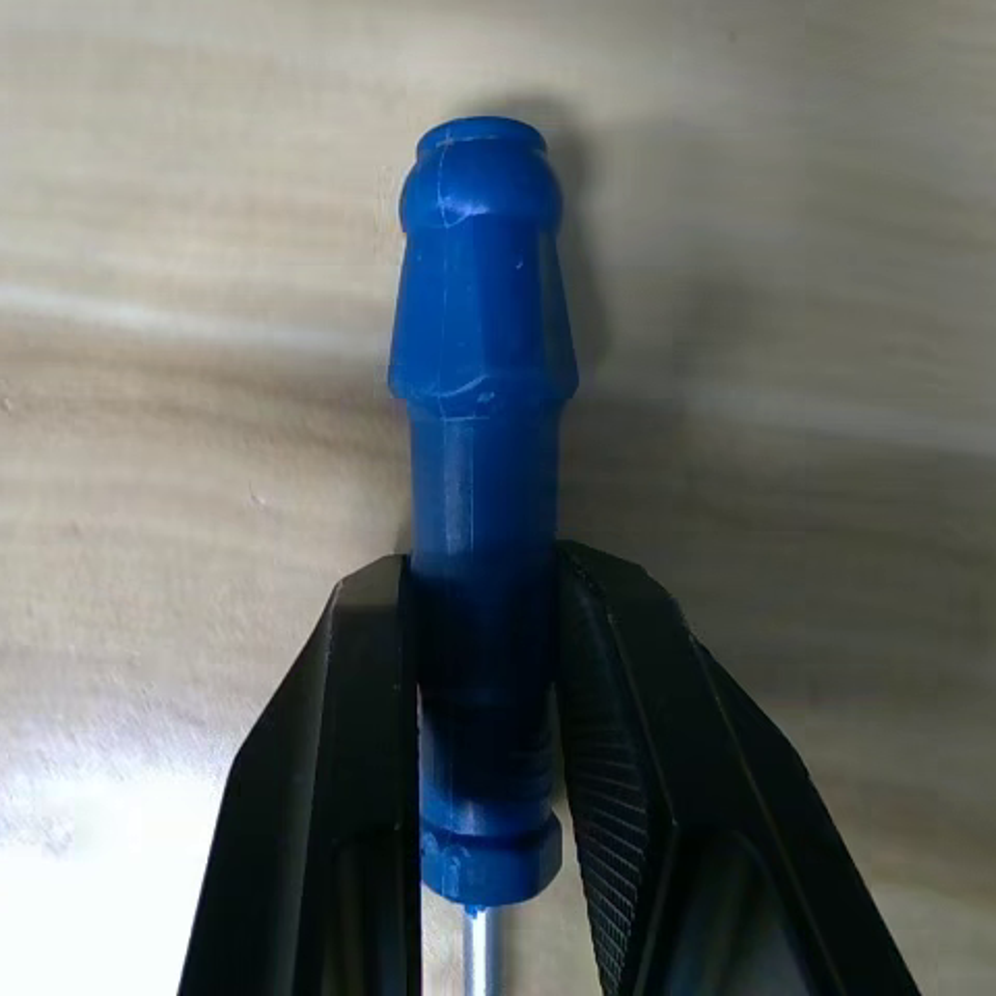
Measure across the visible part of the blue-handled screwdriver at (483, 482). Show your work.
True size ~ 8.8 cm
Endpoints: (483, 119), (483, 905)
Size in the image = 905 - 119 = 786 px
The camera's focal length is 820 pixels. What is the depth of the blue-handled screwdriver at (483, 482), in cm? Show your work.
Distance from the camera = focal length * true size / size in the image = 820 * 8.8 / 786 = 9.2 cm
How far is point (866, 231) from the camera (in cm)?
10.5
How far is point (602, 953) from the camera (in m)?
0.076
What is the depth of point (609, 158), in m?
0.106
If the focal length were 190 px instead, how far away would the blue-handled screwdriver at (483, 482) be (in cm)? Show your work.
Distance from the camera = focal length * true size / size in the image = 190 * 8.8 / 786 = 2.1 cm
